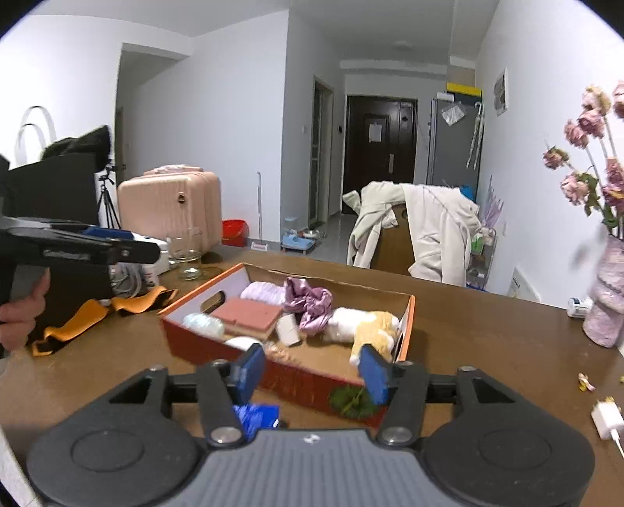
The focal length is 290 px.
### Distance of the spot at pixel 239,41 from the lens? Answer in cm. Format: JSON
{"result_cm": 230.3}

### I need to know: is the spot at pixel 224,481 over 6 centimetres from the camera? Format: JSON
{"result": false}

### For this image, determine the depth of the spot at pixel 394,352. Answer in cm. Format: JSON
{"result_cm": 37.5}

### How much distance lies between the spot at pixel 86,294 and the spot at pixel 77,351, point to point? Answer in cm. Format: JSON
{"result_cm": 15.0}

